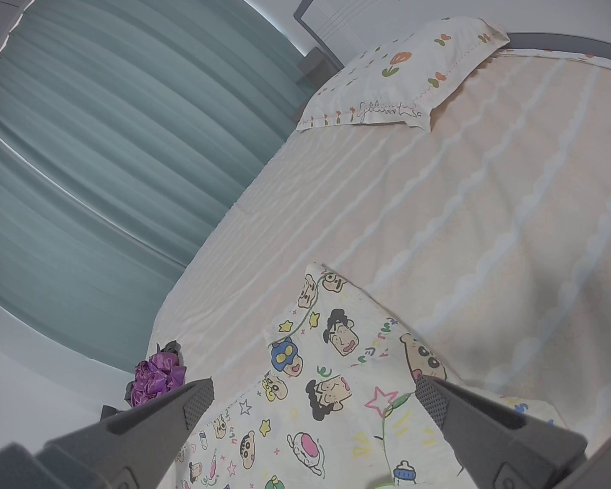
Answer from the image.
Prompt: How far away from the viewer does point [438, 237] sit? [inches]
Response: 8.3 in.

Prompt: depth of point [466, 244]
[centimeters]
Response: 18.4 cm.

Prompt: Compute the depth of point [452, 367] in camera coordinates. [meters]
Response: 0.133 m.

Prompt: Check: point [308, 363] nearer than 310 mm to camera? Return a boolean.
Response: True

